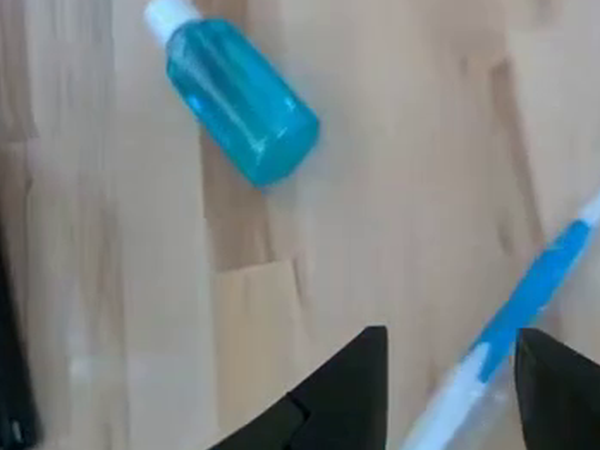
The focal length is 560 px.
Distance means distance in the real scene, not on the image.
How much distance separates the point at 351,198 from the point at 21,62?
0.652ft

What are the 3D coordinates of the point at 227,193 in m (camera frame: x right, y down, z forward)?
(-0.028, -0.013, 0.239)

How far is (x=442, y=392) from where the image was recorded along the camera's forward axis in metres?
0.179

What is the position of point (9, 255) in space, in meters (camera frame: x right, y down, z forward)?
(-0.134, 0.015, 0.289)

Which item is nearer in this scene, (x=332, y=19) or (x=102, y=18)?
(x=332, y=19)

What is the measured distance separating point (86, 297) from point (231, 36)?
129 millimetres

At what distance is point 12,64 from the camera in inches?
12.37

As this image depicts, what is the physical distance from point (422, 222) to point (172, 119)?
0.409 ft

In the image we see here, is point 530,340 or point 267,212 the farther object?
point 267,212

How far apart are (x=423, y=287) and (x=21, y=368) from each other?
7.38 inches

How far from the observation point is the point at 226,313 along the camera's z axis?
22.8cm

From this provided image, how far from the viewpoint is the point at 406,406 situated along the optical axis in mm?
187

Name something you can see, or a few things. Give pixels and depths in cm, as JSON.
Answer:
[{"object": "blue wrapped toothbrush", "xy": [571, 253], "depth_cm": 16.6}]

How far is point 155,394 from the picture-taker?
23.6 centimetres

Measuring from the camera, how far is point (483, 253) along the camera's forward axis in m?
0.184

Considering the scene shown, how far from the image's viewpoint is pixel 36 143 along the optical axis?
0.969 ft

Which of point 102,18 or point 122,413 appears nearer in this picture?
point 122,413

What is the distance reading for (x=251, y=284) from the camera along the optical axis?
0.739 ft
